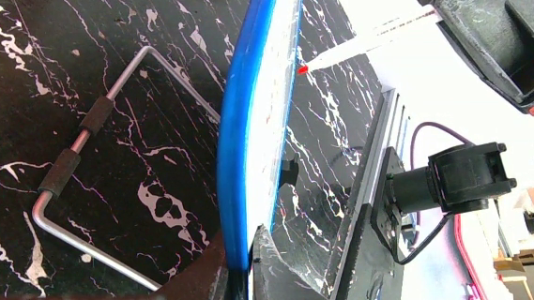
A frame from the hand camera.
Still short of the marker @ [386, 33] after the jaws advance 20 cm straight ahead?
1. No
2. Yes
1
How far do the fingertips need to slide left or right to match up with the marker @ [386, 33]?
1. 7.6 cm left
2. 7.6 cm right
2
